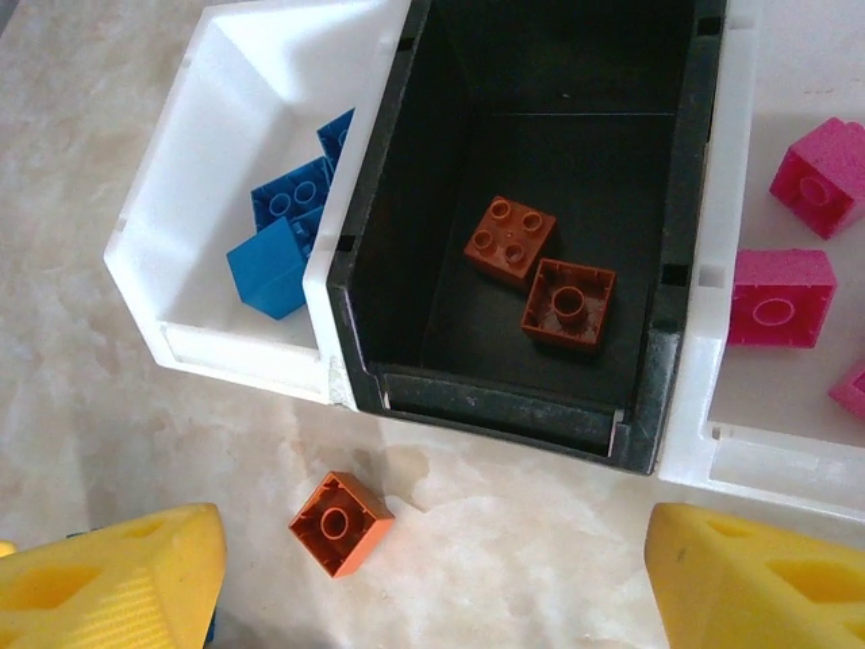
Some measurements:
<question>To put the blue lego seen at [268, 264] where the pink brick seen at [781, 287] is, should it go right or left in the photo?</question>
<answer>right</answer>
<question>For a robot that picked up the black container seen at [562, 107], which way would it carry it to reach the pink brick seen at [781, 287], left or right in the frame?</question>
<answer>right</answer>
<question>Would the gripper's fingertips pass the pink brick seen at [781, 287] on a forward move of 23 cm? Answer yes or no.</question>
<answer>yes</answer>
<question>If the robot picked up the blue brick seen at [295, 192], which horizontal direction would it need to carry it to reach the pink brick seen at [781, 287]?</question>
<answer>right</answer>
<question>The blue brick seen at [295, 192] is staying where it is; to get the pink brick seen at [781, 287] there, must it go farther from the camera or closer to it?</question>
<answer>farther</answer>
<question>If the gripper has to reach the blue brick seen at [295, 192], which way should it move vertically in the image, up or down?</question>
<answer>up</answer>
